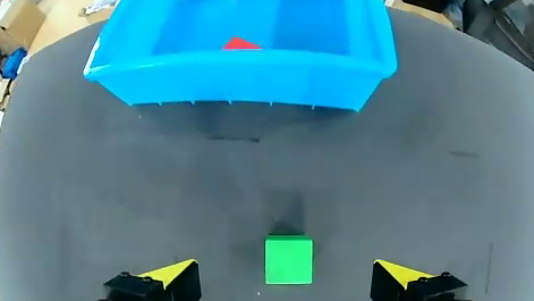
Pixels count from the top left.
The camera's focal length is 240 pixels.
(1) Looking at this photo, is the green cube or the blue plastic box farther from where the picture was taken?
(a) the blue plastic box
(b) the green cube
Solution: (a)
(2) the green cube how wide
(a) 1.7 centimetres
(b) 7.8 centimetres
(c) 2.8 centimetres
(d) 4.7 centimetres
Solution: (c)
(3) Next, the distance between the green cube @ (288, 252) and the blue plastic box @ (303, 0).
(a) 6.1 centimetres
(b) 24.4 centimetres
(c) 12.2 centimetres
Solution: (b)
